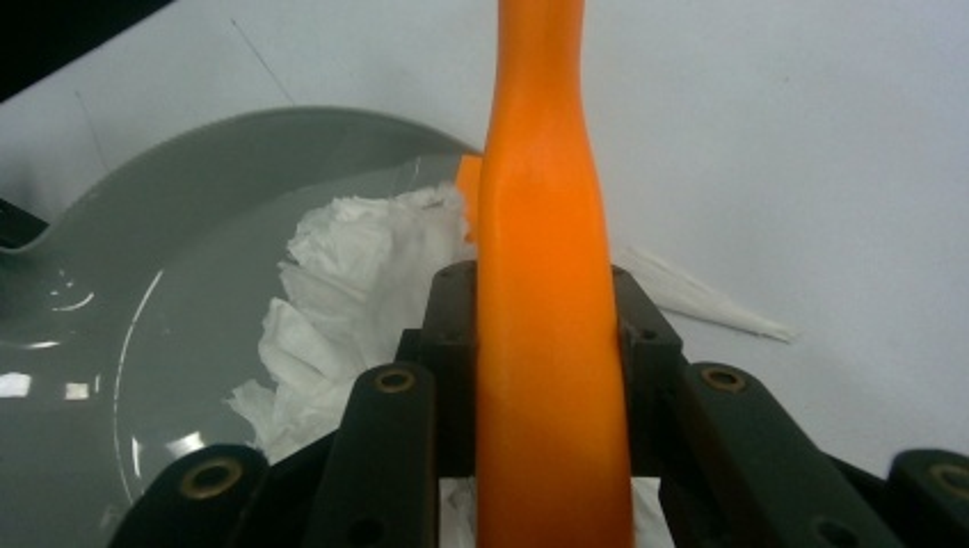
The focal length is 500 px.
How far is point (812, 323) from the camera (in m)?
0.146
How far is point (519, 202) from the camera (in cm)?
9.0
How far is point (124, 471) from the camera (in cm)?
17.2
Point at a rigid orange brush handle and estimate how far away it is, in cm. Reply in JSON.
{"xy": [554, 450], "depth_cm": 7.2}
